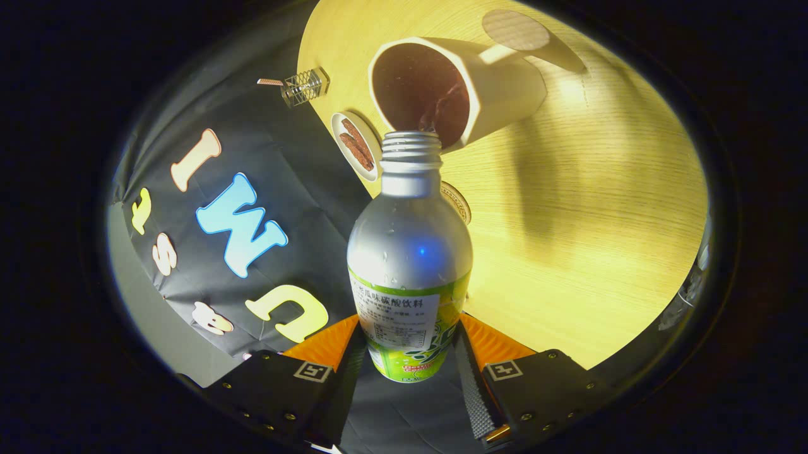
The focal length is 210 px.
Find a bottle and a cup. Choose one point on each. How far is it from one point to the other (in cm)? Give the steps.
Bottle: pixel (411, 240), depth ~ 7.8 cm
Cup: pixel (475, 115), depth ~ 7.8 cm
Gap in the image plane ~ 7.3 cm
Depth gap = 7.8 - 7.8 = 0.0 cm
Distance = sqrt(gap in the image plane**2 + depth gap**2) = sqrt(7.3**2 + 0.0**2) = 7.3 cm
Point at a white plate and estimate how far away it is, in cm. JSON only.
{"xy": [341, 115], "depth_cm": 37.7}
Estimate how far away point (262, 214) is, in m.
0.592
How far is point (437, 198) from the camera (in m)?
0.088
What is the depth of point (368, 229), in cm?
8.3
